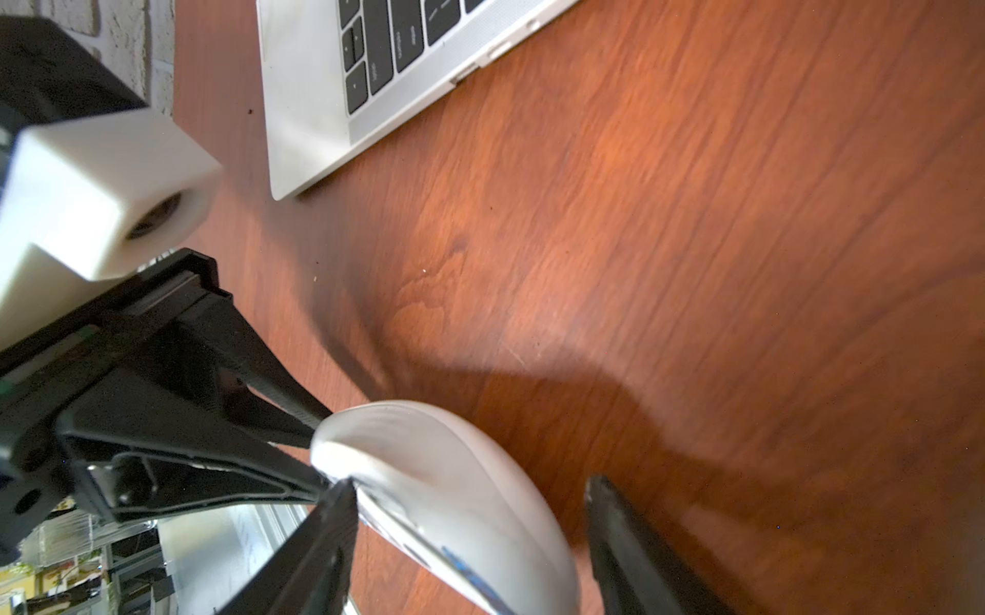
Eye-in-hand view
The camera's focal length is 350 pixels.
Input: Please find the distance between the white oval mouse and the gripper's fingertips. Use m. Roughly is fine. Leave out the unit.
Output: 0.01
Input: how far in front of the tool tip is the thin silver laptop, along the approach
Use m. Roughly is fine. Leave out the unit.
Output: 0.12
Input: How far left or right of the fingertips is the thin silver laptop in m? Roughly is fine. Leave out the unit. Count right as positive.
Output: -0.06
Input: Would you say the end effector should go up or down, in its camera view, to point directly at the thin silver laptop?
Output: up
